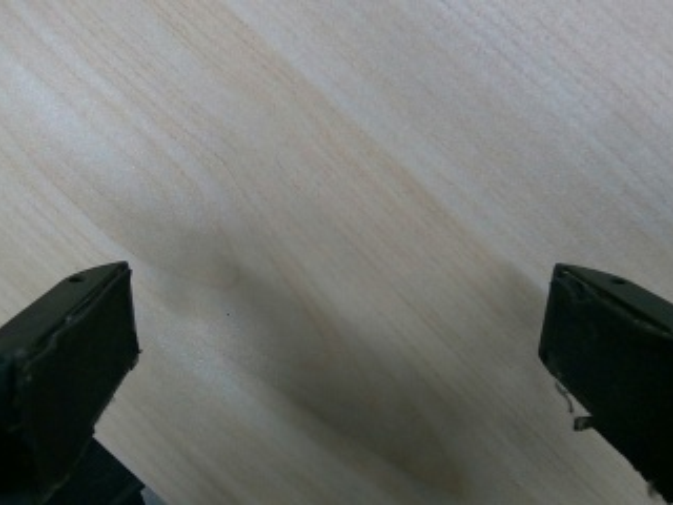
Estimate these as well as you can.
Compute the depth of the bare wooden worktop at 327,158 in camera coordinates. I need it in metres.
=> 0.108 m
